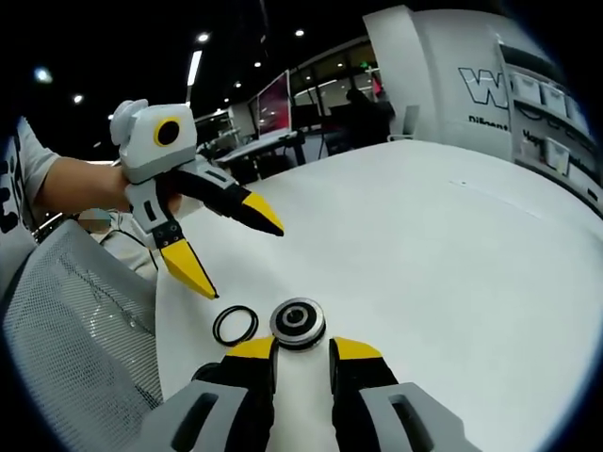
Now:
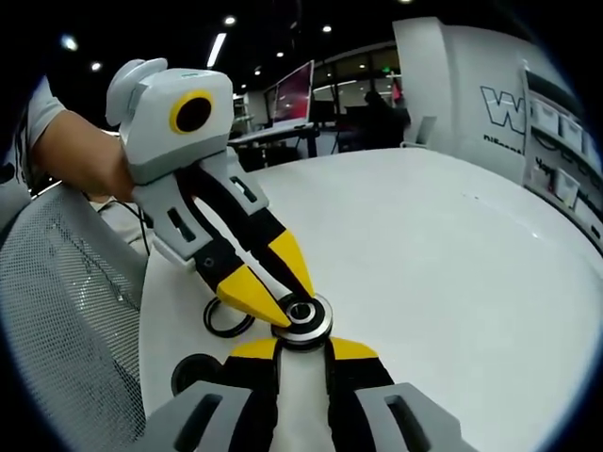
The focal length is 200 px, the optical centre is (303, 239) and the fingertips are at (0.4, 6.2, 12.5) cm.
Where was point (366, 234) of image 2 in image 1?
[355, 235]
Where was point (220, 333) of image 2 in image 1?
[229, 344]
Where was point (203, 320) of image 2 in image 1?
[213, 333]
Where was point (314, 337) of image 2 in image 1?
[308, 337]
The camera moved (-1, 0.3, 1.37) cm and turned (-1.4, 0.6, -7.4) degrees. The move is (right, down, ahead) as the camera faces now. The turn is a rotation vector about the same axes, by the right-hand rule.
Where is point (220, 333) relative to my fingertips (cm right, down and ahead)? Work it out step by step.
In image 1: (229, 344)
Lens distortion: too large to triangulate
Depth ≈ 13.2 cm
Right of the camera ≈ -6.3 cm
Down from the camera ≈ 7.3 cm
From the fingertips = (right, down, depth) - fingertips = (-6.3, 7.3, 13.2) - (0.4, 6.2, 12.5) = (-6.7, 1.1, 0.7) cm
Between the fingers? no
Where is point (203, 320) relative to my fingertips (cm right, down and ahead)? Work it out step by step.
In image 1: (213, 333)
Lens distortion: too large to triangulate
Depth ≈ 14.2 cm
Right of the camera ≈ -8.3 cm
Down from the camera ≈ 6.8 cm
From the fingertips = (right, down, depth) - fingertips = (-8.3, 6.8, 14.2) - (0.4, 6.2, 12.5) = (-8.7, 0.6, 1.7) cm
Between the fingers? no
